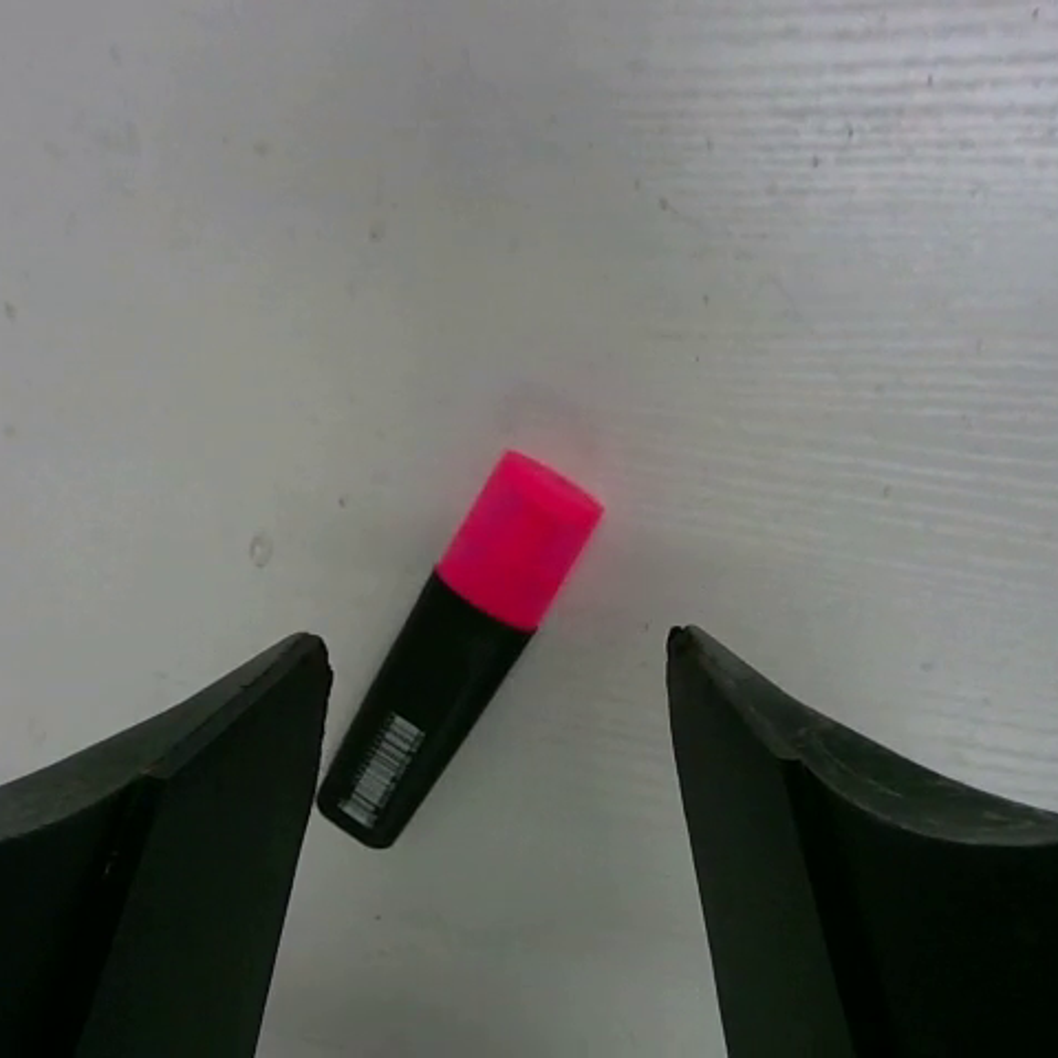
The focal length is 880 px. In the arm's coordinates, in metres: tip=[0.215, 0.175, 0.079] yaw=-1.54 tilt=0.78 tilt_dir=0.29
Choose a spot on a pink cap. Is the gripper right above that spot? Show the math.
Pink cap: at (519, 541)
Spot straight below the gripper: (551, 598)
Gap right in the image ≈ -0.006 m
Gap up in the image ≈ 0.013 m
Image right, in the arm's axes = (cos(yaw), sin(yaw)) = (cos(-1.54), sin(-1.54)) = (0.031, -1.000)
Image up, in the arm's axes = (-sin(yaw), cos(yaw)) = (1.000, 0.031)
Move = gap right · image right + gap up · image up = -0.006 · (0.031, -1.000) + 0.013 · (1.000, 0.031) = (0.013, 0.006) m
New position = tip + move = (0.215, 0.175) + (0.013, 0.006) = (0.228, 0.181) m
Distance to move = √(0.013² + 0.006²) = 0.014 m
Lined up (within 0.02 m)? 0.014 < 0.02, so yes
